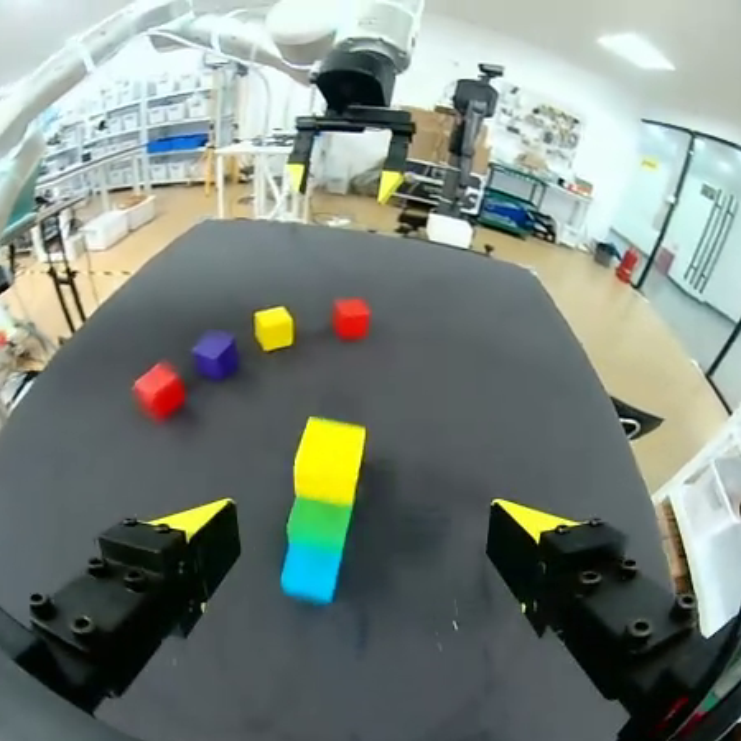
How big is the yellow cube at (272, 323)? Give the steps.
Real size ≈ 4.2 cm
Opposite edges: (269, 308), (279, 348)
Size in the image = √((279 - 269)² + (348 - 308)²) = 41 px
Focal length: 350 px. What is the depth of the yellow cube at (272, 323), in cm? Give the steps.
Distance from the camera = focal length · real size / size in the image = 350 · 4.2 / 41 = 35.9 cm
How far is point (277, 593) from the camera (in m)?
0.18
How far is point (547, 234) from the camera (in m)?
3.75
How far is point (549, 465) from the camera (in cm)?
28.8
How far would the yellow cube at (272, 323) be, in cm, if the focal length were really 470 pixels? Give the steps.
Distance from the camera = focal length · real size / size in the image = 470 · 4.2 / 41 = 48.1 cm
